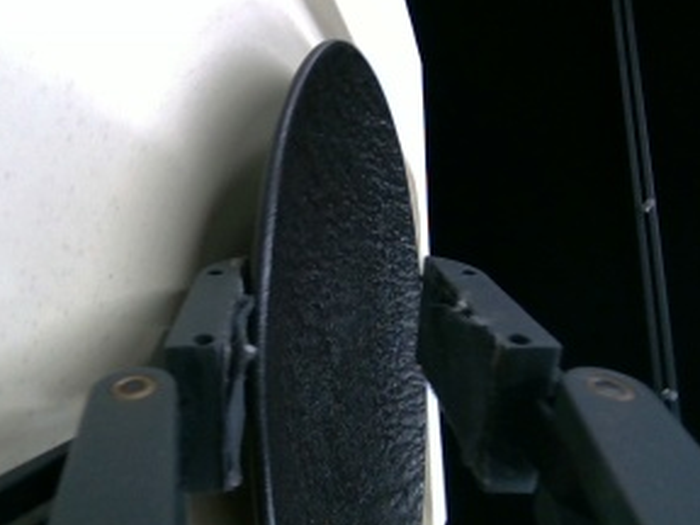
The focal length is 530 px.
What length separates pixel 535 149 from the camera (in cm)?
123.1

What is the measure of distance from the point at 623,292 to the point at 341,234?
3.804ft

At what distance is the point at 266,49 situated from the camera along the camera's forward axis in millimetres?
160

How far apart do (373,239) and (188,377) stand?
14.7 cm

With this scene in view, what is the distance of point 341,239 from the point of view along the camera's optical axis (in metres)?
0.177

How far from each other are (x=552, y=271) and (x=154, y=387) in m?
1.226

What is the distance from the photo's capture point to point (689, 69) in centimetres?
122.1

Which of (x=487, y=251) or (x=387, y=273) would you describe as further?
(x=487, y=251)

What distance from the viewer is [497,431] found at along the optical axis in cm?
7.5

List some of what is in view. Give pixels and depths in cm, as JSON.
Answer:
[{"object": "plate", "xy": [339, 339], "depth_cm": 17.4}]

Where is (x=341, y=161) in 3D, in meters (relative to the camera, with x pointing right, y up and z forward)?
(-0.003, 0.033, 0.174)

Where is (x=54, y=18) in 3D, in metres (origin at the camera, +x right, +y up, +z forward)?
(-0.045, 0.037, 0.076)

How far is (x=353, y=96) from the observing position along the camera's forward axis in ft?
0.571

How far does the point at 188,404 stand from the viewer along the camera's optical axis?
6.9 centimetres

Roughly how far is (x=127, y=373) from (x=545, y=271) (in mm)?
1221

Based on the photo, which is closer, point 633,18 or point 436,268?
point 436,268

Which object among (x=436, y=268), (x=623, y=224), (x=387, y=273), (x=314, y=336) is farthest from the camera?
(x=623, y=224)

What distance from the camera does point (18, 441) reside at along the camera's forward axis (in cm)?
6.6
